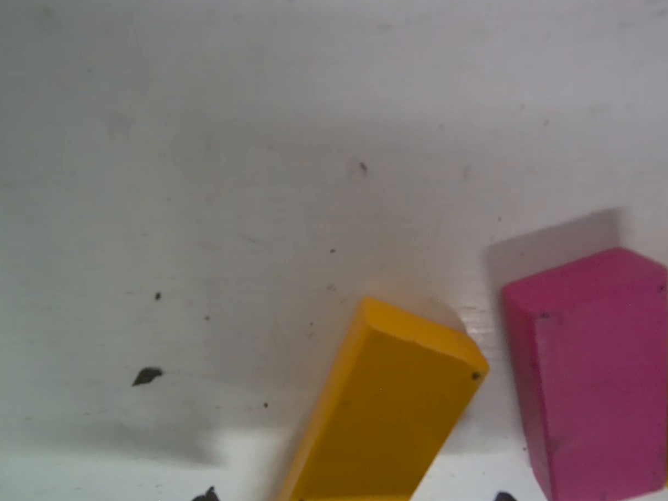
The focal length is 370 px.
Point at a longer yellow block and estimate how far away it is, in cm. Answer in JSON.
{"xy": [411, 368], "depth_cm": 8.0}
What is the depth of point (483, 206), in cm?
8.0
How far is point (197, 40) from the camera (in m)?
0.067
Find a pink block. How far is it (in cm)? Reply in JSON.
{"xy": [587, 315], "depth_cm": 7.6}
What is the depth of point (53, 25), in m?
0.066
